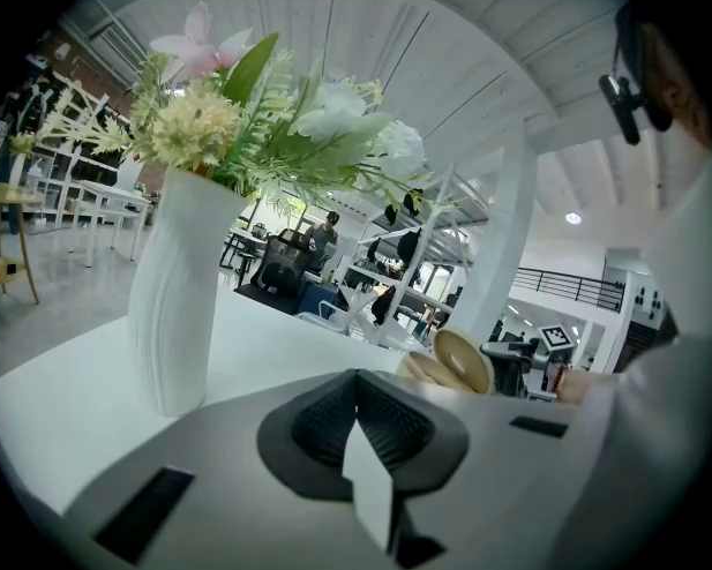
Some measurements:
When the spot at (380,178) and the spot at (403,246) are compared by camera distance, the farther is the spot at (403,246).
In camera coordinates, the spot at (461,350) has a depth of 38.0 centimetres.
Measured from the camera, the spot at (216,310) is 34.5 centimetres away.
